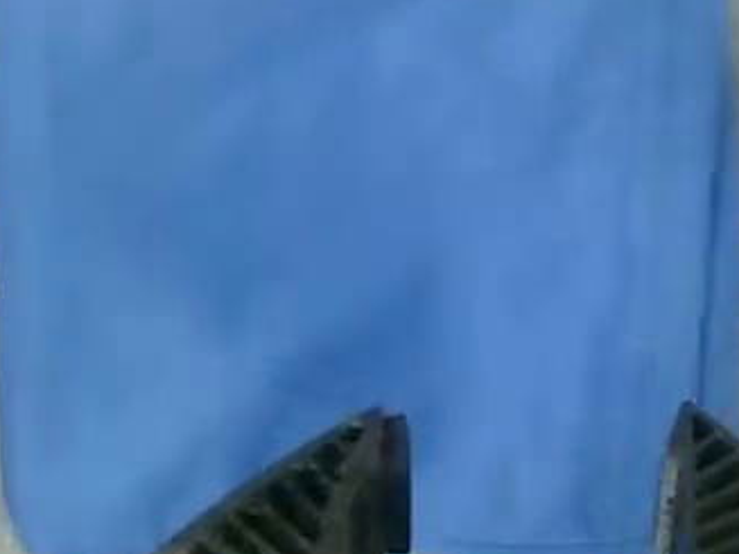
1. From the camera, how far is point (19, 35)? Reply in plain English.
The distance between the lens and point (19, 35) is 23.2cm.
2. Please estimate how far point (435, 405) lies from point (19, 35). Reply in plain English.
The actual distance between point (435, 405) and point (19, 35) is close to 12.1cm.
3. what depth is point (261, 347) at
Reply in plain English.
Seen from the camera, point (261, 347) lies at a depth of 23.3cm.
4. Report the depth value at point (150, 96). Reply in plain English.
Seen from the camera, point (150, 96) lies at a depth of 23.1cm.
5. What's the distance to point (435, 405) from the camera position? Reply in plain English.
The depth of point (435, 405) is 23.2cm.
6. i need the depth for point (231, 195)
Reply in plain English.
In this image, the depth of point (231, 195) is roughly 23.2cm.
